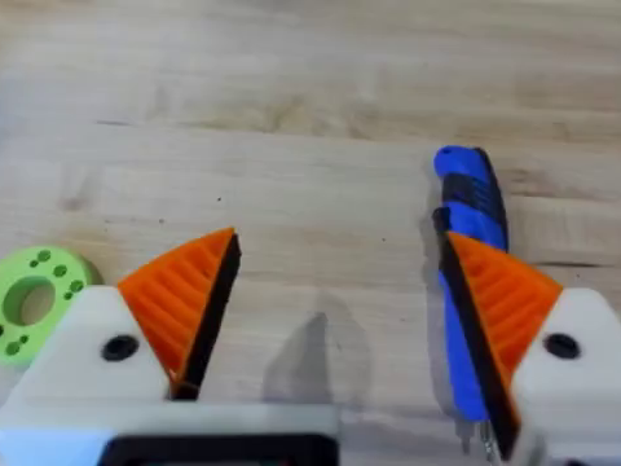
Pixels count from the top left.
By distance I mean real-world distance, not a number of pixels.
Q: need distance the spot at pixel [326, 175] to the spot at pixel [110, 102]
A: Approx. 0.217 m.
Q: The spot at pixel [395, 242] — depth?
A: Approx. 0.376 m.
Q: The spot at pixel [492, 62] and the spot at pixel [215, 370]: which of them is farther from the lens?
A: The spot at pixel [492, 62].
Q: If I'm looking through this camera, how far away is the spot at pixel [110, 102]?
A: Approx. 0.448 m.
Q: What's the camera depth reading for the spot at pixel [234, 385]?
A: Approx. 0.341 m.
